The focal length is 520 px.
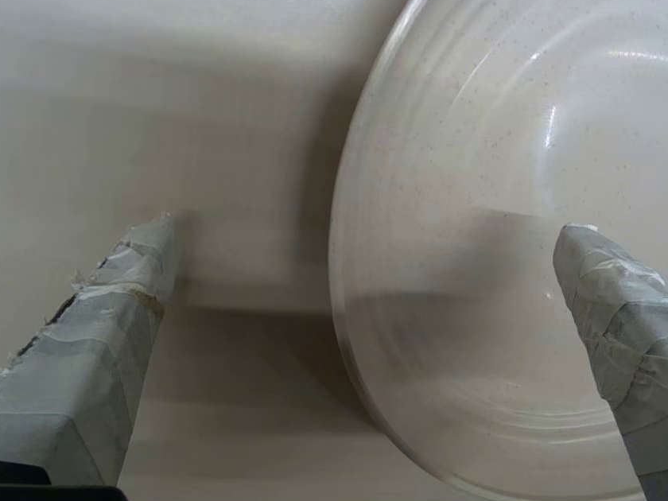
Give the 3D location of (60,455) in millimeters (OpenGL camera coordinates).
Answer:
(-37, -28, -68)

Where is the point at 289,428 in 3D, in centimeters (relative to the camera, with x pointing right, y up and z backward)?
(-1.5, -5.9, -17.0)

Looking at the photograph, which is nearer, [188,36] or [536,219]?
[188,36]

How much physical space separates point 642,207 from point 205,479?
16.8 centimetres

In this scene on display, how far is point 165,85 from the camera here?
4.82 inches

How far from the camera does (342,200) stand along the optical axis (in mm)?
139

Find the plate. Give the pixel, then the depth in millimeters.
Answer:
(572,118), 148 millimeters

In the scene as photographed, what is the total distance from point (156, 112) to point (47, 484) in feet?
0.284

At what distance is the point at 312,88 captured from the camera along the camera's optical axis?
0.425 ft

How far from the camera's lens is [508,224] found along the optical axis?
0.157 metres

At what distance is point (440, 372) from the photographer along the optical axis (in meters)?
0.168

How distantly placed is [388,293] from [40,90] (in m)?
0.104

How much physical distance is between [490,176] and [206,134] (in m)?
0.079

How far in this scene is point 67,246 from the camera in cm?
13.2

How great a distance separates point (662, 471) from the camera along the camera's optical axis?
8.1 cm

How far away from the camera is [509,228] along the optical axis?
0.517 ft

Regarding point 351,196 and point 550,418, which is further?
point 550,418

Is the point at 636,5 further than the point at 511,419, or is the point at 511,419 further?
the point at 511,419
